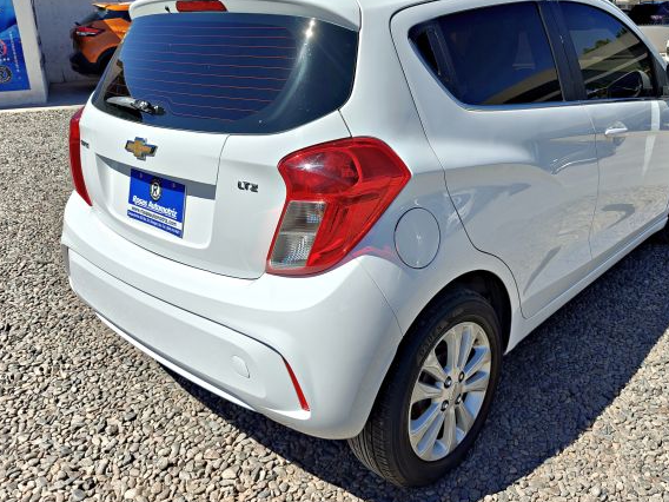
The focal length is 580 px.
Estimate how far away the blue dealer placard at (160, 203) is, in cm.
168.8
